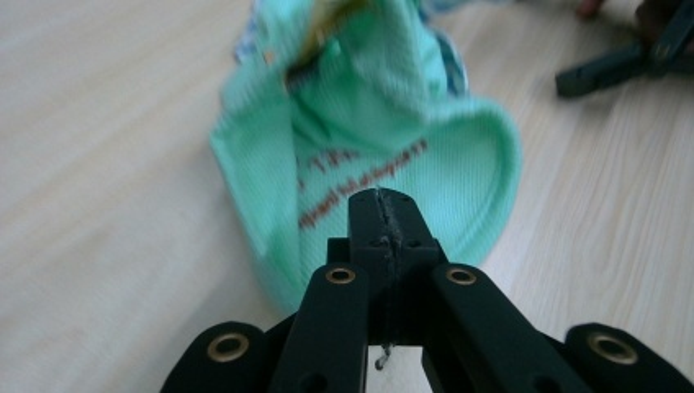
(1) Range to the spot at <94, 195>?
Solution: Approx. 14.3 centimeters.
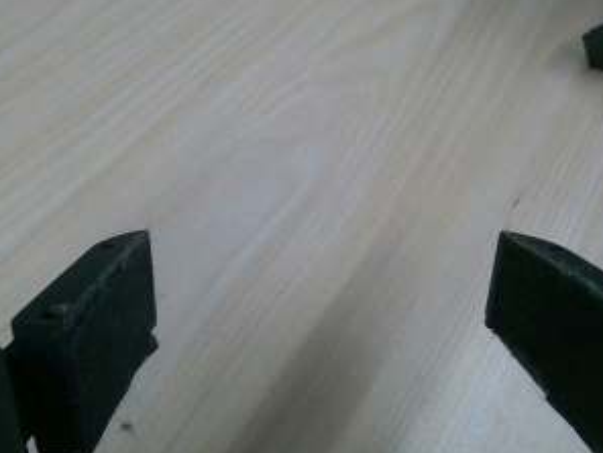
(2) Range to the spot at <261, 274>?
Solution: Approx. 14.5 centimeters.
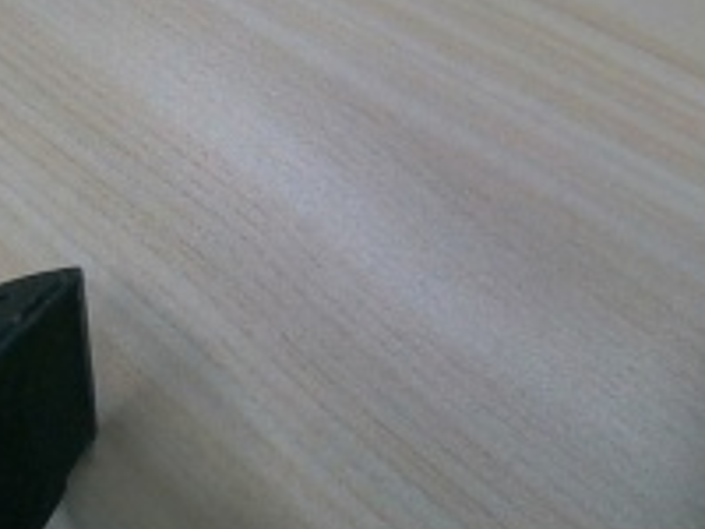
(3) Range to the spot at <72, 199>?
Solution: Approx. 11.5 centimeters.
